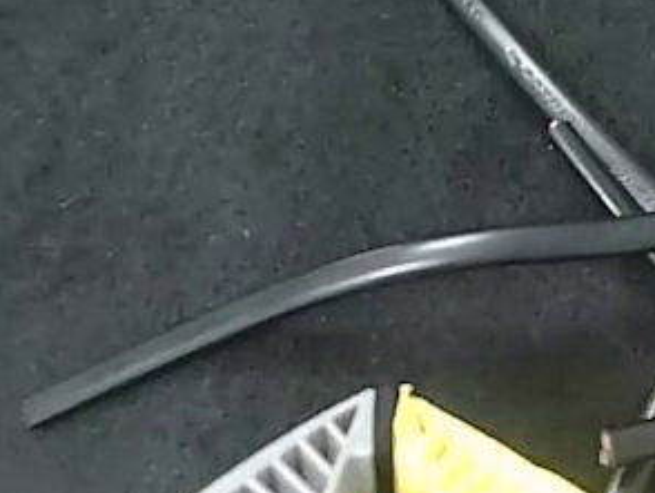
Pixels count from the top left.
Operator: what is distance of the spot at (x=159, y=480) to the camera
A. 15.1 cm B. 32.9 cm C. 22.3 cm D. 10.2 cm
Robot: A
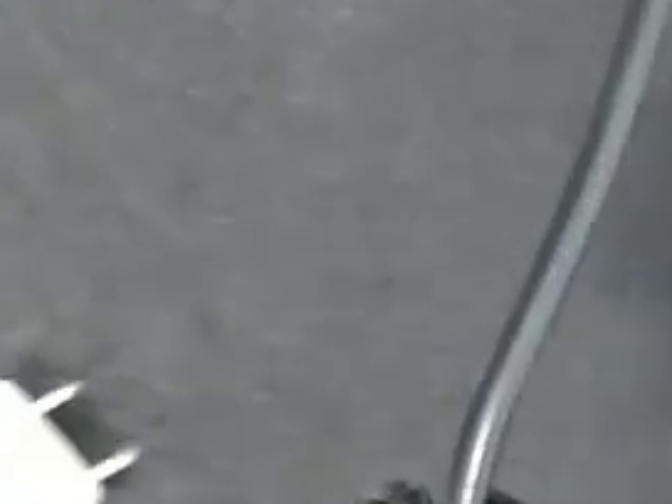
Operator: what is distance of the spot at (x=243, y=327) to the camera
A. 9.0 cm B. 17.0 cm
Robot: B
